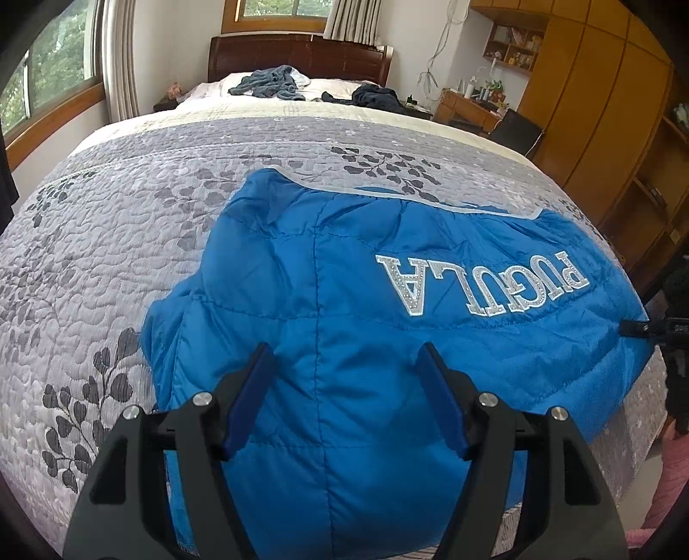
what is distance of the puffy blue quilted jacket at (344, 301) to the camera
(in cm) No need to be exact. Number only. 14
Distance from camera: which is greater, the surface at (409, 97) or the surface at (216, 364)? surface at (409, 97)
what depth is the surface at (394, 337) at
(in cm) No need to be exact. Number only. 14
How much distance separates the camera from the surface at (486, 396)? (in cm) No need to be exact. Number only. 7
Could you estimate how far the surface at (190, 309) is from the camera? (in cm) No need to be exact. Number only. 12
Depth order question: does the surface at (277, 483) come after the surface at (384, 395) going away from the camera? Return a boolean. false
